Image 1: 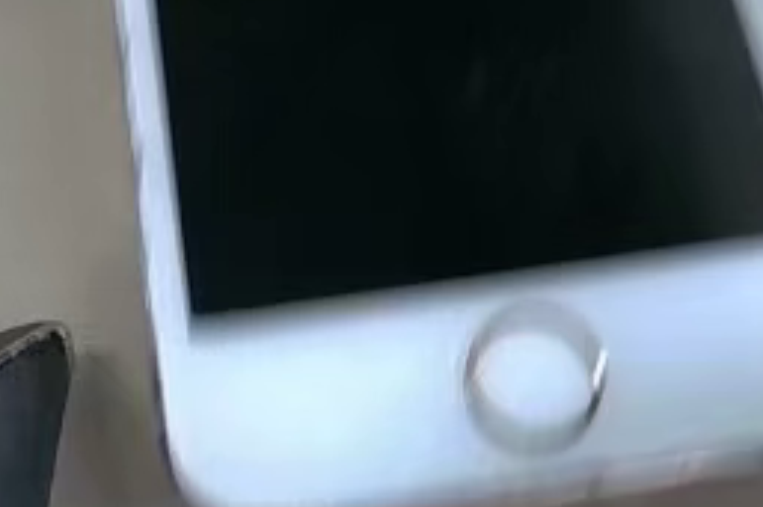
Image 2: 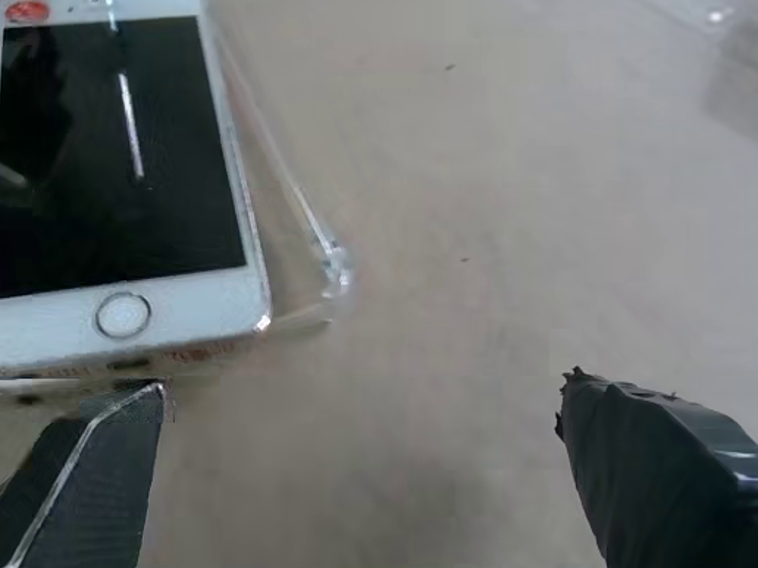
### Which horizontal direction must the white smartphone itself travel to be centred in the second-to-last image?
Left.

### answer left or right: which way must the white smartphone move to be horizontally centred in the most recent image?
Right.

